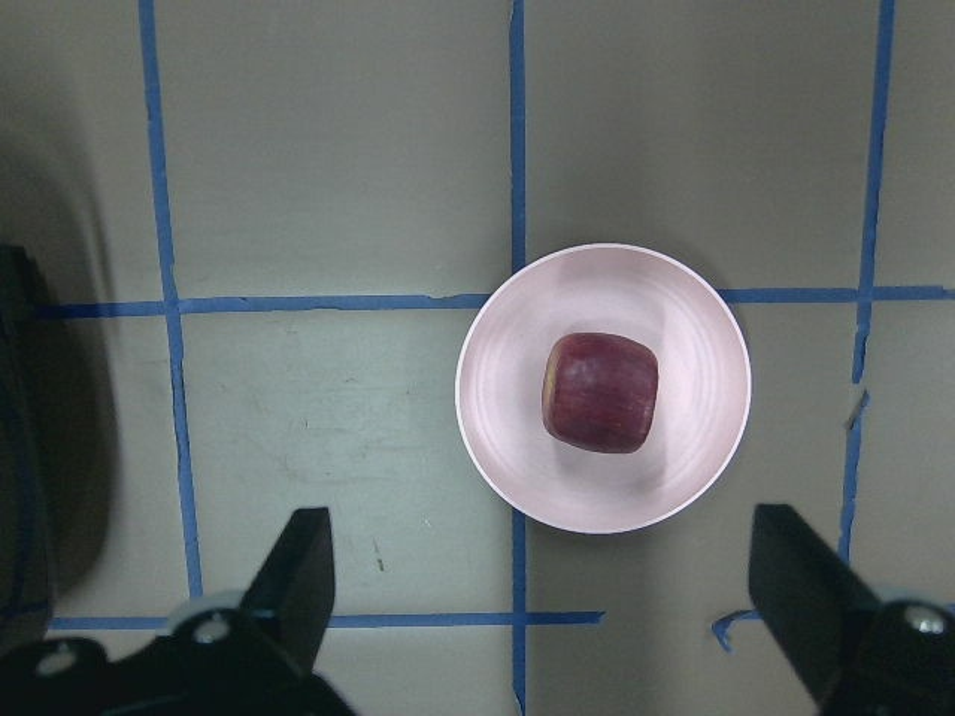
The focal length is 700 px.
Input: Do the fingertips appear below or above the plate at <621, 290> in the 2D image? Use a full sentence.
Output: In the 2D image, the fingertips are below the plate at <621, 290>.
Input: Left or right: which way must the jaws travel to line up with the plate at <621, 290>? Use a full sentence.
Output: In the photo, the plate at <621, 290> is found to the right of the gripper.
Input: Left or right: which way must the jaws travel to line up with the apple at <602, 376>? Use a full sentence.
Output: In the photo, the apple at <602, 376> is found to the right of the gripper.
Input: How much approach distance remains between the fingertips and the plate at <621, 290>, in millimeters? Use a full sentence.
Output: Projected onto the approach axis, the distance from the fingertips to the plate at <621, 290> comes to 326mm.
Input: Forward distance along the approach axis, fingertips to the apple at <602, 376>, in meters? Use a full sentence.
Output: The along-axis distance from the fingertips to the apple at <602, 376> works out to 0.253m.
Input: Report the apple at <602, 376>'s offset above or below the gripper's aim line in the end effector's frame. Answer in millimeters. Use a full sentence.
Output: In the gripper's own frame, the vertical correction needed to align with the apple at <602, 376> is 26mm down.
